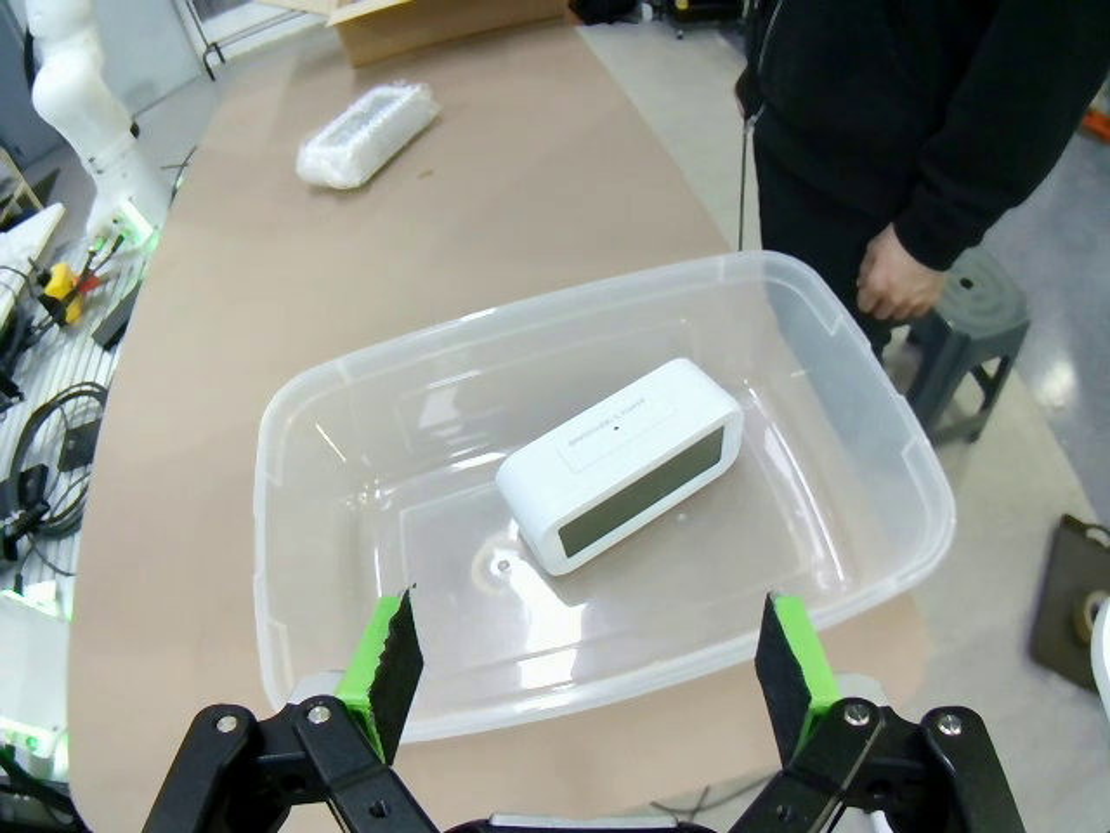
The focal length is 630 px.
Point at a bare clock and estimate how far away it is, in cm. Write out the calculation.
Position in the image: (625, 465)
Edge pixels: (519, 526), (732, 396)
Size in the image = √((732 − 519)² + (526 − 396)²) = 250 px
True size ≈ 13.3 cm
Distance from the camera = focal length × true size ÷ size in the image = 630 × 13.3 ÷ 250 = 33.5 cm
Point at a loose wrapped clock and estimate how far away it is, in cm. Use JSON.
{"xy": [365, 134], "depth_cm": 58.7}
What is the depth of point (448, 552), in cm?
38.2
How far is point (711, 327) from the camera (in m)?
0.38
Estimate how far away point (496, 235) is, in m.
0.54
